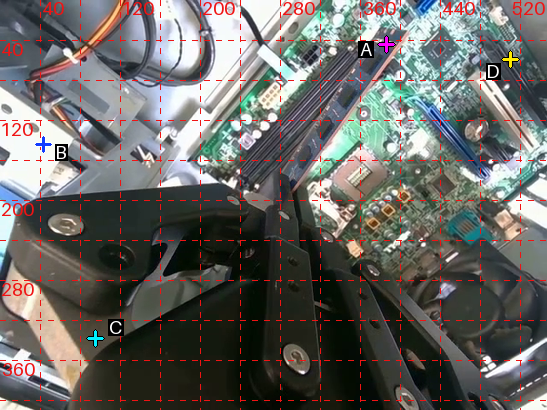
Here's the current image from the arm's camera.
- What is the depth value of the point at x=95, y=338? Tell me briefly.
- Close to 6.2 centimeters.
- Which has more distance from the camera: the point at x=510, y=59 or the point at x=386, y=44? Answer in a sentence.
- The point at x=510, y=59 is the farther one.
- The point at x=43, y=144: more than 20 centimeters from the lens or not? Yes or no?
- No.
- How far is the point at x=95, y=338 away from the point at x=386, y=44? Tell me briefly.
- Just about 14.5 centimeters.
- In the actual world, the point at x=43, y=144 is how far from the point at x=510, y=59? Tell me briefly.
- approx 30.8 centimeters
